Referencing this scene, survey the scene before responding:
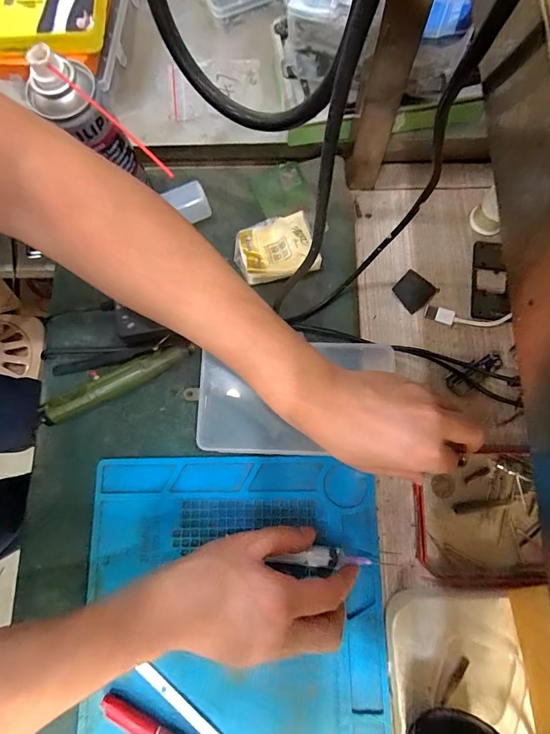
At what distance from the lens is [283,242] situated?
36.9 centimetres

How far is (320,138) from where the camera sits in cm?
36.8

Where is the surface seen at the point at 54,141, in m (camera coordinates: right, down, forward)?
(-0.125, -0.127, 0.214)

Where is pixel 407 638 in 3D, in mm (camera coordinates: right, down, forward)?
(105, 214, 297)

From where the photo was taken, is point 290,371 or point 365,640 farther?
point 365,640

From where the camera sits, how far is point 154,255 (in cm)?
23.2

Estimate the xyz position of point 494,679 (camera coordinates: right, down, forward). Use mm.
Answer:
(166, 236, 286)

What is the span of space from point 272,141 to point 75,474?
374mm

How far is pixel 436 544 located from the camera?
0.33 meters

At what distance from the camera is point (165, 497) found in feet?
1.12

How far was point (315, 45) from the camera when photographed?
0.33m

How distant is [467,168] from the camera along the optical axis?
40.3 centimetres

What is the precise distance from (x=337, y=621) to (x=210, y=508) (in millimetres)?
134

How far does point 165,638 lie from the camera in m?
0.25

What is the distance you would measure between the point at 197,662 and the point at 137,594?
4.84 inches

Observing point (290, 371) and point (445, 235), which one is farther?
point (445, 235)

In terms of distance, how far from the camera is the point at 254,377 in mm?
255

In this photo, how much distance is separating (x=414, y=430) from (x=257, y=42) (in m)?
0.42

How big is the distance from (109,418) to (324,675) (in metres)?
0.29

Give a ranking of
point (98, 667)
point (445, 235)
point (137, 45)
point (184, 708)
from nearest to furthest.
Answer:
point (98, 667) → point (184, 708) → point (445, 235) → point (137, 45)

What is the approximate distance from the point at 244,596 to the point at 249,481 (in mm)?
103

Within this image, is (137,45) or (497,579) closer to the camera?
(497,579)

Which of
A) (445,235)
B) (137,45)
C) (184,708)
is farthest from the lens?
(137,45)
